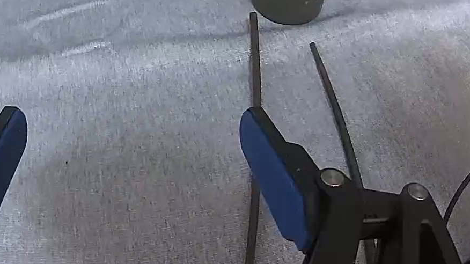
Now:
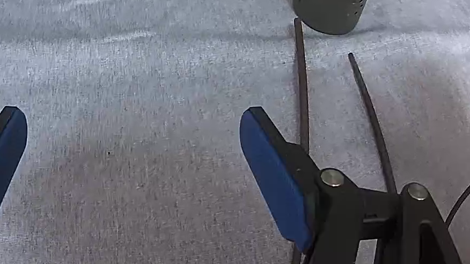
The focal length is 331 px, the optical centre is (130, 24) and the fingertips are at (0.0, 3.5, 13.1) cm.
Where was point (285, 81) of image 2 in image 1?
[240, 79]
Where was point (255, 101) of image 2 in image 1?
[208, 102]
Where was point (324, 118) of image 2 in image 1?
[283, 114]
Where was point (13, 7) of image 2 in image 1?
out of view
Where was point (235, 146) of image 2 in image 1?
[187, 149]
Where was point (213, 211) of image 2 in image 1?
[164, 214]
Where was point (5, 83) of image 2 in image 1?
out of view
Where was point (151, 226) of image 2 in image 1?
[106, 230]
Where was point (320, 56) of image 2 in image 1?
[278, 49]
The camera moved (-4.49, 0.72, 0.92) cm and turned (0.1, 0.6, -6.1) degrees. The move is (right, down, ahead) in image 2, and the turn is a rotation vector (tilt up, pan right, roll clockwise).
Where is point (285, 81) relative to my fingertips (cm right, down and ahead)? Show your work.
Same point in image 1: (240, 79)
Lens distortion: too large to triangulate
Depth by eye: about 24.1 cm
Right of the camera: about 12.4 cm
Down from the camera: about 4.6 cm
Offset = (right, down, depth) - fingertips = (12.4, 4.6, 24.1) - (0.0, 3.5, 13.1) = (12.4, 1.1, 11.0) cm
Between the fingers? no
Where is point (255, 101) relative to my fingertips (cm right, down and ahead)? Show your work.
Same point in image 1: (208, 102)
Lens distortion: too large to triangulate
Depth by eye: about 23.2 cm
Right of the camera: about 9.4 cm
Down from the camera: about 5.8 cm
Offset = (right, down, depth) - fingertips = (9.4, 5.8, 23.2) - (0.0, 3.5, 13.1) = (9.4, 2.3, 10.1) cm
Between the fingers? no
